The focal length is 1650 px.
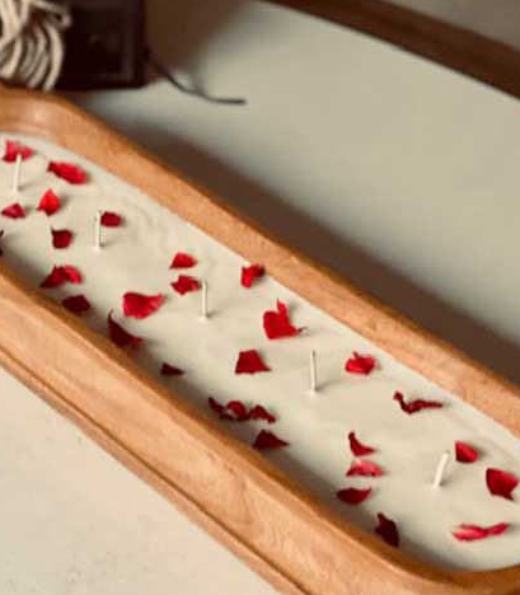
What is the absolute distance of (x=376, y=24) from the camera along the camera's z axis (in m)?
1.09

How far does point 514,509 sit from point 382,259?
23 centimetres

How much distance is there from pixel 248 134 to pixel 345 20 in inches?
6.1

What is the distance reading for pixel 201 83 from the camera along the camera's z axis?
1.02 metres

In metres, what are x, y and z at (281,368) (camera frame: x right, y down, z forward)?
(0.01, 0.03, 0.76)

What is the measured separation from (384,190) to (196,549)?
30 centimetres

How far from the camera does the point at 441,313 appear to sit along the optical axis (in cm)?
85

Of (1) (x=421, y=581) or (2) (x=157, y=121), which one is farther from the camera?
(2) (x=157, y=121)

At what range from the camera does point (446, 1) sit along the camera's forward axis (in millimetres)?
1969

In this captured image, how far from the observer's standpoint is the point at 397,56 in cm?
106

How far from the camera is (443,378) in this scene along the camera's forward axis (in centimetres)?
74

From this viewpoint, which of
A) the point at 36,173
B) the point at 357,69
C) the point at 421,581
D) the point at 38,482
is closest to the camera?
the point at 421,581

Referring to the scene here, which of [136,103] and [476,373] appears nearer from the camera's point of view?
[476,373]

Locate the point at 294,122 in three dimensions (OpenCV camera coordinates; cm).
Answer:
(2, -11, 99)

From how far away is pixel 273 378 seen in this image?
0.75 meters

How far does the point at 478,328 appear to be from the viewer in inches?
33.1

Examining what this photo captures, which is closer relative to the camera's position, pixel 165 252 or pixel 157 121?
pixel 165 252

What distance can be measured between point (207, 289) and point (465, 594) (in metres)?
0.24

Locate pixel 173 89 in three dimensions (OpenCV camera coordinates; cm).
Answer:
(-5, -13, 101)

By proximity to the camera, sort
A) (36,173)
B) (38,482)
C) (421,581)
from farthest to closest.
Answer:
(36,173)
(38,482)
(421,581)

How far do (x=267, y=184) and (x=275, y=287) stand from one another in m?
0.15

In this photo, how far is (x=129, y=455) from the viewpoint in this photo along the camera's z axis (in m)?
0.73
